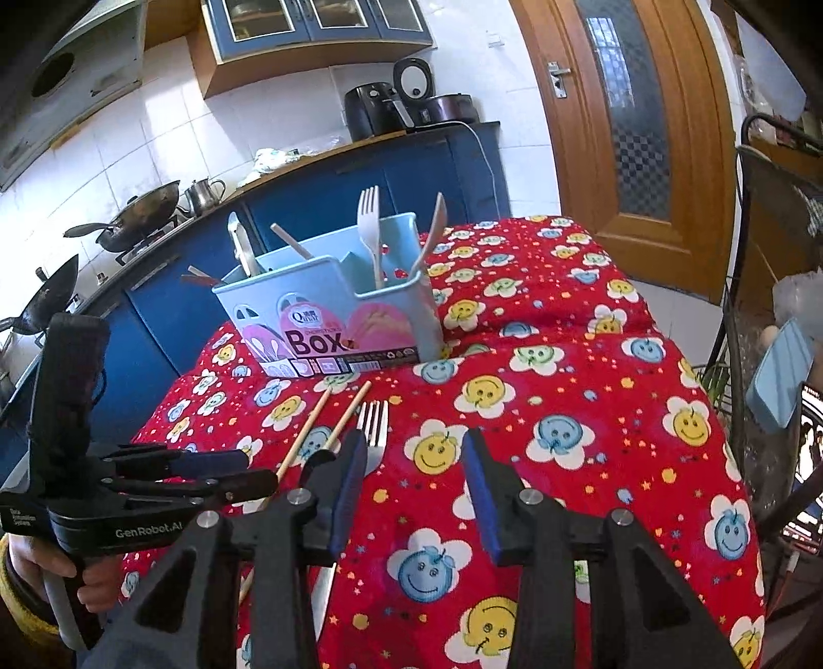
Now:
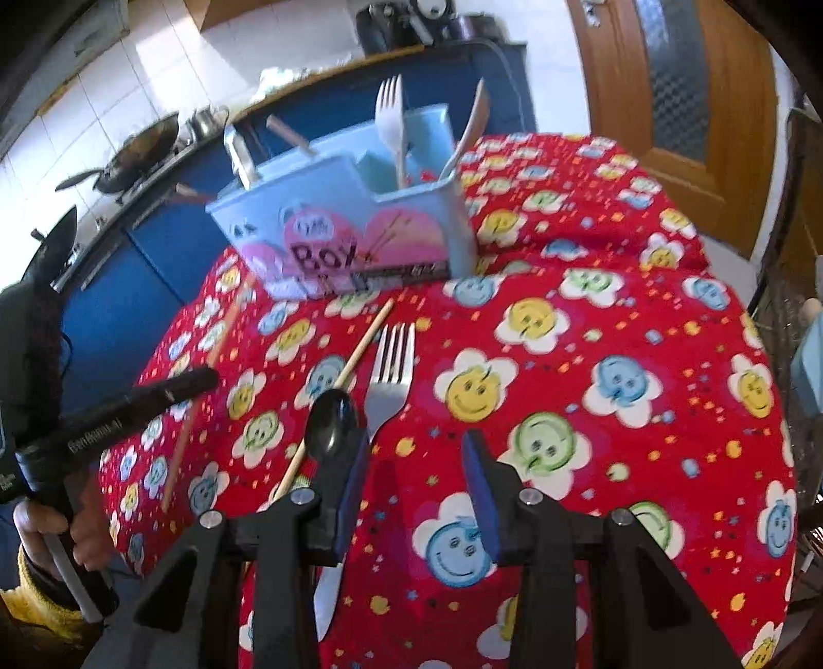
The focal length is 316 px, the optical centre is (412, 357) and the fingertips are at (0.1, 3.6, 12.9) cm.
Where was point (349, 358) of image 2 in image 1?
[334, 428]
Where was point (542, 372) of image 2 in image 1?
[492, 433]
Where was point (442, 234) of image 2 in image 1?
[411, 326]
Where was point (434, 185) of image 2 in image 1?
[404, 283]
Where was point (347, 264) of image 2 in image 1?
[333, 349]
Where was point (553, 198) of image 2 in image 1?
[511, 284]
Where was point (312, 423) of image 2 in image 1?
[304, 476]
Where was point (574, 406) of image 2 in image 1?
[518, 457]
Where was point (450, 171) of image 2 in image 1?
[416, 272]
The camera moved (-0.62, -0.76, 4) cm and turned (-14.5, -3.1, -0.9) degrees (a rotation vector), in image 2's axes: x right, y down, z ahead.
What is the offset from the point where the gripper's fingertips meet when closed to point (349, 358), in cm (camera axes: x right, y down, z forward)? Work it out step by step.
Same point in image 1: (334, 428)
Lens distortion: too large to triangulate
Depth by eye ≈ 17.9 cm
Right of the camera = (x − centre x) × depth ÷ focal length = (349 − 412) × 17.9 ÷ 316 = -3.6 cm
Down from the camera = (y − centre y) × depth ÷ focal length = (358 − 357) × 17.9 ÷ 316 = 0.1 cm
Offset = (right, down, depth) − fingertips = (-3.6, 0.1, 17.9) − (0.1, 3.6, 12.9) = (-3.7, -3.5, 5.0) cm
If I closed now, would that point be between the fingertips? no
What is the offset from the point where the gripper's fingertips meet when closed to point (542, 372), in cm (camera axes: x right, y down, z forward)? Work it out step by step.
Same point in image 1: (492, 433)
Lens distortion: too large to triangulate
Depth by eye ≈ 14.2 cm
Right of the camera ≈ 6.2 cm
Down from the camera ≈ 0.7 cm
Offset = (right, down, depth) − fingertips = (6.2, 0.7, 14.2) − (0.1, 3.6, 12.9) = (6.1, -2.9, 1.3) cm
If I closed now, would that point be between the fingertips? no
